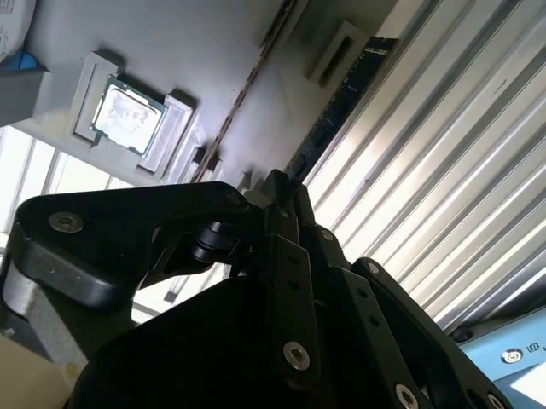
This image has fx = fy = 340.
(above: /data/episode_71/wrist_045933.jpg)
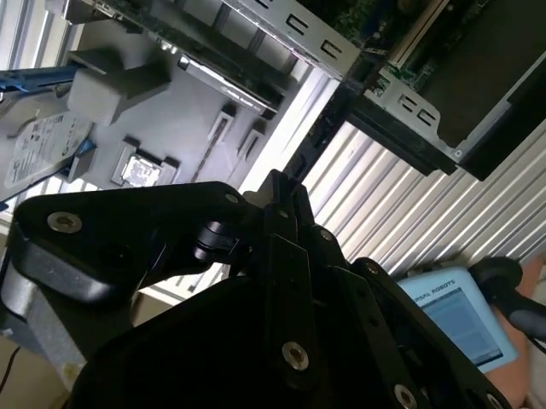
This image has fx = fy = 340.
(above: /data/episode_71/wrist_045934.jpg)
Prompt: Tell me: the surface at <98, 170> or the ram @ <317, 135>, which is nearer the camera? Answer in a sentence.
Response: Measured from the camera, the closer of the surface at <98, 170> and the ram @ <317, 135> is the ram @ <317, 135>.

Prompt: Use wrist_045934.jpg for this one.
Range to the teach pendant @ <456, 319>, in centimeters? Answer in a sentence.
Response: The range from the camera to the teach pendant @ <456, 319> is 45 cm.

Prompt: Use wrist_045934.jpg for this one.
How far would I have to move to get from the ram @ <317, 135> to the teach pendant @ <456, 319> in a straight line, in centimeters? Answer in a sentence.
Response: The Euclidean distance from the ram @ <317, 135> to the teach pendant @ <456, 319> measures 42 cm.

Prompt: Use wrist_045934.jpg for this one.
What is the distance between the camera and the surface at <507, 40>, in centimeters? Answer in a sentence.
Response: The picture puts the surface at <507, 40> at a depth of 26 cm.

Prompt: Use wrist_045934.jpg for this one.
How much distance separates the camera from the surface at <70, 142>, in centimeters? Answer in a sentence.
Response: The camera is separated from the surface at <70, 142> by 32 cm.

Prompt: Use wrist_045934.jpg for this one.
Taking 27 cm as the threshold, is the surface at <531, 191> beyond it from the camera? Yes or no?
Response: Yes

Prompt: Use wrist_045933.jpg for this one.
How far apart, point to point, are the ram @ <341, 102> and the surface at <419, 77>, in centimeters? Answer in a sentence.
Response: As the crow flies, the ram @ <341, 102> to the surface at <419, 77> is 10 cm.

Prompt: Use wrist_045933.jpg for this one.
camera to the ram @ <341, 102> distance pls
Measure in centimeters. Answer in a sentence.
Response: From the lens, the ram @ <341, 102> is about 14 cm away.

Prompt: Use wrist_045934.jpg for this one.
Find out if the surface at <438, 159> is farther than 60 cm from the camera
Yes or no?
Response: No

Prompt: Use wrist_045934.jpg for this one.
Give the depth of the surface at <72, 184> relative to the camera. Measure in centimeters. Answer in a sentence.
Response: The estimated depth of the surface at <72, 184> from the camera is 40 cm.

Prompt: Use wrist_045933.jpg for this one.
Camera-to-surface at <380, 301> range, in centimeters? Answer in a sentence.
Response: The camera's distance to the surface at <380, 301> comes out to 10 cm.

